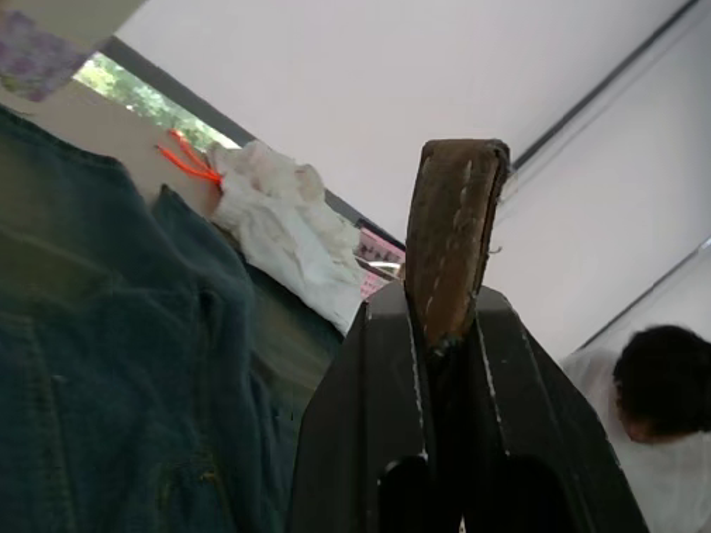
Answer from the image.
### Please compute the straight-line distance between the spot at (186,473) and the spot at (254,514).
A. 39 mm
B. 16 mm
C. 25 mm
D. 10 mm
A. 39 mm

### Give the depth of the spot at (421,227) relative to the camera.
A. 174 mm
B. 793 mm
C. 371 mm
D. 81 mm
D. 81 mm

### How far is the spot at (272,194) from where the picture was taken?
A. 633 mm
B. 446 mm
A. 633 mm

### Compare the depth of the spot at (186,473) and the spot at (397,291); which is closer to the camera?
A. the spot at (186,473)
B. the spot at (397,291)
B. the spot at (397,291)

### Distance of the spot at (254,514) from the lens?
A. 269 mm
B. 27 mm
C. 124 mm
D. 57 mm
A. 269 mm

